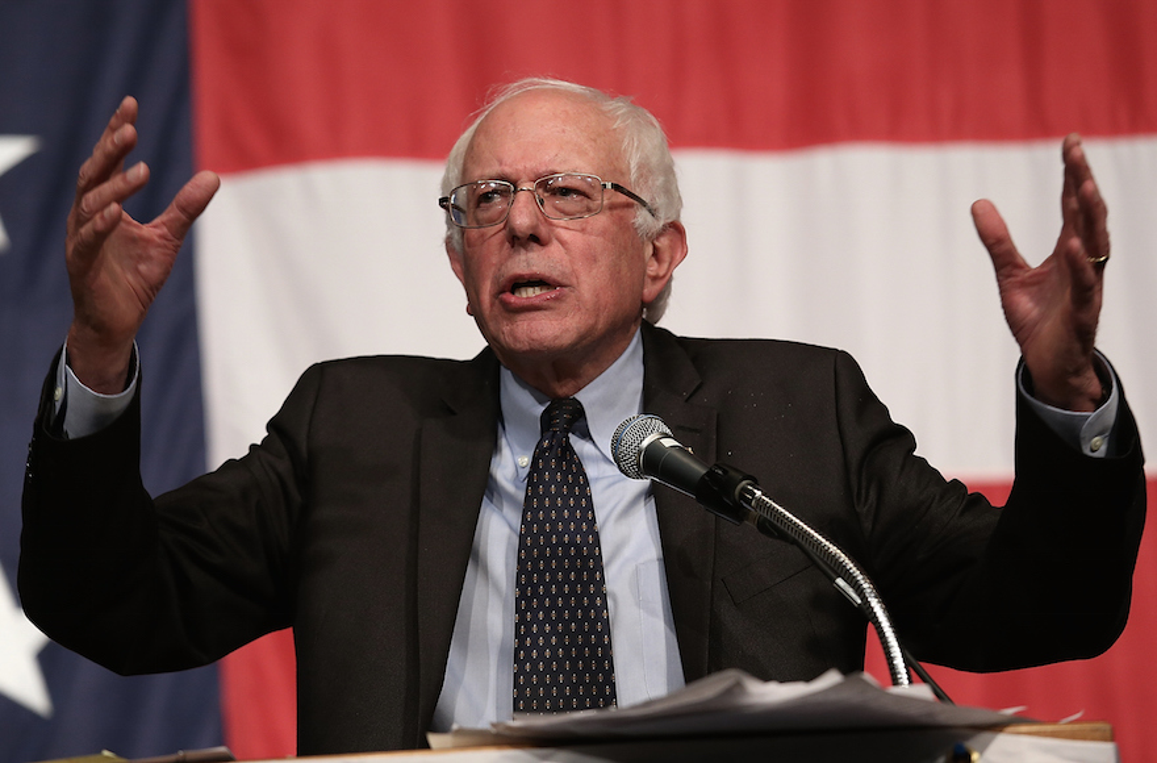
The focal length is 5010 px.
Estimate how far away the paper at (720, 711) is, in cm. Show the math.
Edge pixels: (429, 737), (1011, 715)
Actual size across the view ≈ 34.7 cm
Size in pixels = √((1011 - 429)² + (737 - 715)²) = 582 px
Depth = focal length · actual size / size in pixels = 5010 · 34.7 / 582 = 298.7 cm
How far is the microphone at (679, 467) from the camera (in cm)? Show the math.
Edge pixels: (610, 448), (752, 510)
Actual size across the view ≈ 11.0 cm
Size in pixels = √((752 - 610)² + (510 - 448)²) = 155 px
Depth = focal length · actual size / size in pixels = 5010 · 11.0 / 155 = 355.5 cm
